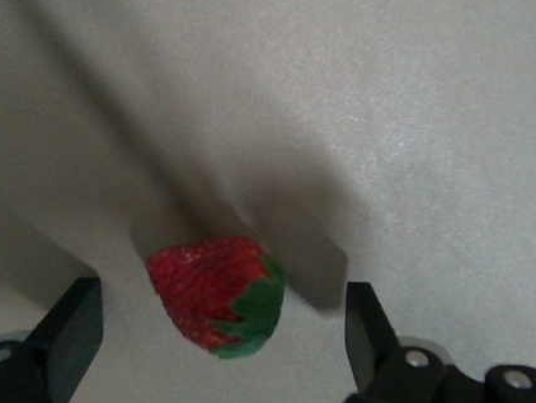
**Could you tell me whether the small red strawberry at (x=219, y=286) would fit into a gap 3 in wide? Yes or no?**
yes

